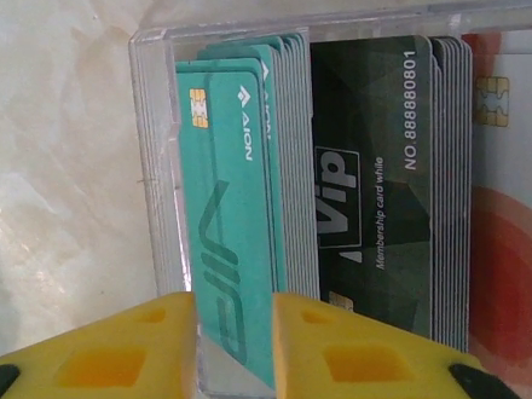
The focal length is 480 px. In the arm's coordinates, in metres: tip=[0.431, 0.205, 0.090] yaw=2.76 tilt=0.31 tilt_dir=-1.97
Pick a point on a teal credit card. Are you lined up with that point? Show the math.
Teal credit card: at (223, 137)
Going straight down, the gripper lands at: (233, 250)
Gap right in the picture ≈ -0.002 m
Gap up in the picture ≈ 0.030 m
Picture right, in the arm's axes = (cos(yaw), sin(yaw)) = (cos(2.76), sin(2.76)) = (-0.928, 0.372)
Picture up, in the arm's axes = (-sin(yaw), cos(yaw)) = (-0.372, -0.928)
Move = gap right × picture right + gap up × picture up = -0.002 × (-0.928, 0.372) + 0.030 × (-0.372, -0.928) = (-0.009, -0.029) m
Target = tip + move = (0.431, 0.205) + (-0.009, -0.029) = (0.422, 0.176) m
Distance to move = √((-0.009)² + (-0.029)²) = 0.030 m
Lined up (within 0.02 m)? 0.030 ≥ 0.02, so no
